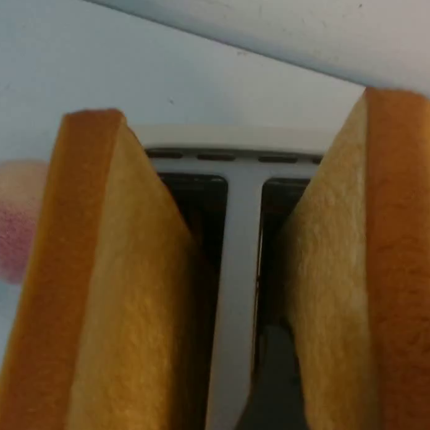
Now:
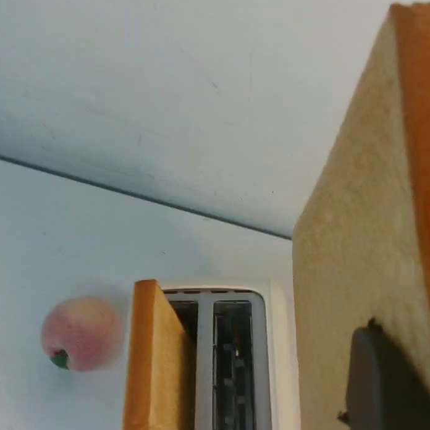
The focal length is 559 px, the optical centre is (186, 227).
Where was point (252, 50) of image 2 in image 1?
out of view
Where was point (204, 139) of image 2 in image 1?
out of view
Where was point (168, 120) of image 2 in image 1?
out of view
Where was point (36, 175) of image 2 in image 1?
out of view
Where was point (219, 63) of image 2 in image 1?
out of view
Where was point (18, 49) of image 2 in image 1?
out of view
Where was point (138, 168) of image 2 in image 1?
out of view
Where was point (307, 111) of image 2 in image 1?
out of view
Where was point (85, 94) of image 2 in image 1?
out of view
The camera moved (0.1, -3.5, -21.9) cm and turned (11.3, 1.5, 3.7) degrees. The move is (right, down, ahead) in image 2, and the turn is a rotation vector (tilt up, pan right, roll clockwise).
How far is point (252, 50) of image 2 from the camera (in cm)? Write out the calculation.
In image 1: out of view, so can't triangulate
Depth ≈ 46.9 cm
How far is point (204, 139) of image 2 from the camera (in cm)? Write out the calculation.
In image 1: out of view, so can't triangulate
Depth ≈ 56.5 cm
